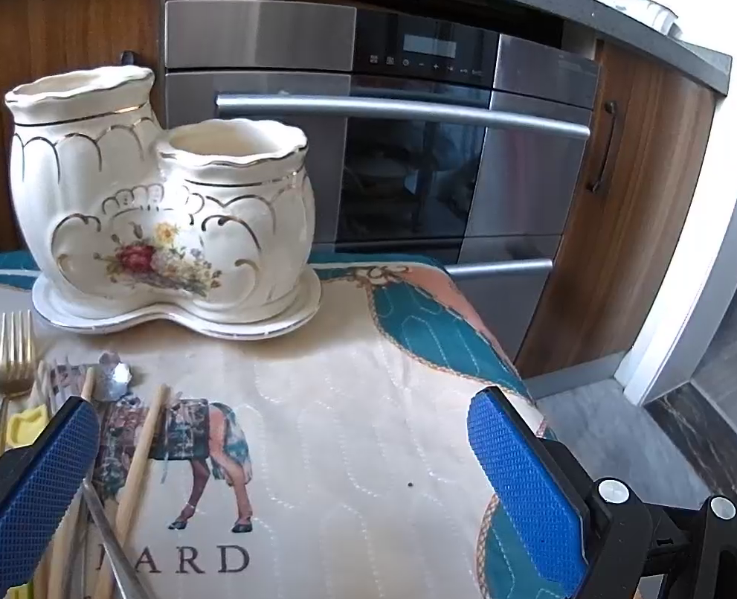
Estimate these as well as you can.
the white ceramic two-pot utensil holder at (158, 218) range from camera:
206 millimeters.
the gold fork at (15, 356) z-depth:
212 millimeters.
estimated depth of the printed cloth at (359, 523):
179 millimeters.
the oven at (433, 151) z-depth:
546 millimeters.
